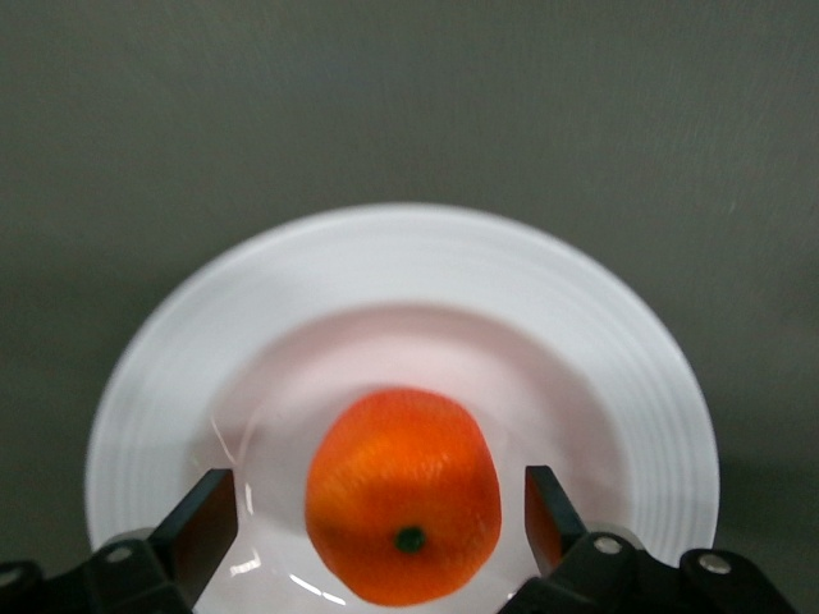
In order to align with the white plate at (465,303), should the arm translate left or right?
Right
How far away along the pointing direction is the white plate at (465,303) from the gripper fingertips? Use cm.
About 1.3 centimetres
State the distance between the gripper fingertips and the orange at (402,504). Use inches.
About 0.8 inches
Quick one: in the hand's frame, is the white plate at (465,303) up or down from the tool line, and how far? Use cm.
6.4 centimetres up
